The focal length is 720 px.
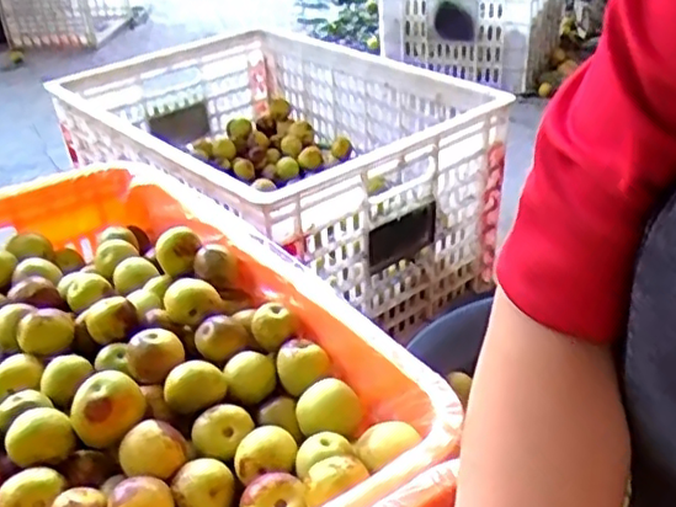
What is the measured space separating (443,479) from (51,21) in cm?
221.2

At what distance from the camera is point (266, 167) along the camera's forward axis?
1.090 metres

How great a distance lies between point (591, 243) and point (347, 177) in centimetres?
44.2

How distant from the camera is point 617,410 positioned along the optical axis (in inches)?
13.20

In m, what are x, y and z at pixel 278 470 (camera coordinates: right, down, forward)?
(-0.036, 0.133, 0.438)

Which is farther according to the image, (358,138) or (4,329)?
(358,138)

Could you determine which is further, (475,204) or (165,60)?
(165,60)

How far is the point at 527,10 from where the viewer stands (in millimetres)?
1543

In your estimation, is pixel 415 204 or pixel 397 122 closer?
pixel 415 204

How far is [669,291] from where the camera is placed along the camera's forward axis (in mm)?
262

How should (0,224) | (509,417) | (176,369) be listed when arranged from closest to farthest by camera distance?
(509,417)
(176,369)
(0,224)

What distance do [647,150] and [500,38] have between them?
1386 millimetres

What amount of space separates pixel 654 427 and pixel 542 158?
0.425 ft

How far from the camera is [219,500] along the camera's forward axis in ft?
1.471

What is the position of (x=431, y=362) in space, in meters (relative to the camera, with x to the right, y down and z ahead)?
(0.091, 0.106, 0.698)

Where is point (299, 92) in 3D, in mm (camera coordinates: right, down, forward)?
(-62, -260, 1161)

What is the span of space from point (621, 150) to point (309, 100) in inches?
35.33

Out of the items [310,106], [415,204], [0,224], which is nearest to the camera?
[0,224]

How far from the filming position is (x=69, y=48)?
2.233m

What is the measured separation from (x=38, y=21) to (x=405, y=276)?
1.895m

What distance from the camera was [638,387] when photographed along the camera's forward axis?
0.313 metres

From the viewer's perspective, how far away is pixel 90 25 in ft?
7.484

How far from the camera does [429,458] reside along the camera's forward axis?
40.2 cm
